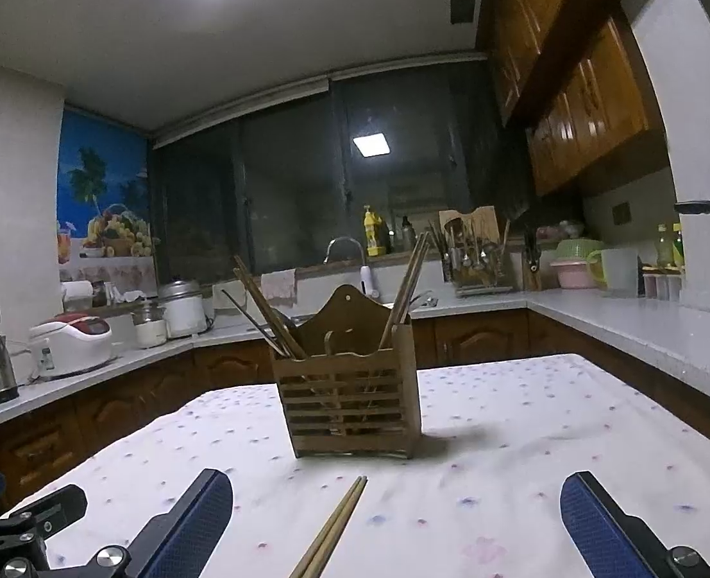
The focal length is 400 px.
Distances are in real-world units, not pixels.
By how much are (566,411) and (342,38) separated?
214.9cm

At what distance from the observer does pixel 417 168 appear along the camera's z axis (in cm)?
214.1

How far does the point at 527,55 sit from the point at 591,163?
1.655ft

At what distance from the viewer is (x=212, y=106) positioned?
2.347m

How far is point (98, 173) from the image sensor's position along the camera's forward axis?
1.946m

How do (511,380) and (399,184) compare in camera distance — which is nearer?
(511,380)

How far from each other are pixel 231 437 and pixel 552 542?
1.447 feet

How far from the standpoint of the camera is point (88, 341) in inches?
45.07

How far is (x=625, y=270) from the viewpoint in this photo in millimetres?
1027

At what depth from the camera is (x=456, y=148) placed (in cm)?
207.9

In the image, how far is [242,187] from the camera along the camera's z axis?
2378 millimetres

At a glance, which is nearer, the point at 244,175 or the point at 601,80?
the point at 601,80

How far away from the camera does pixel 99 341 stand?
1.201m

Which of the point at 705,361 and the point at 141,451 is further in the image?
the point at 141,451

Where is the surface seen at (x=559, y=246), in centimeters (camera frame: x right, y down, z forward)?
(95.3, -23.0, 169.1)

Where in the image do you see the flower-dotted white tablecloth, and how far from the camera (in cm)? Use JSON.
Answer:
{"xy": [514, 534], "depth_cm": 21.5}

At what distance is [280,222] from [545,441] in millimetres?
2156

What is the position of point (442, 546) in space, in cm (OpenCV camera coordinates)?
(5.7, 17.2, 22.1)
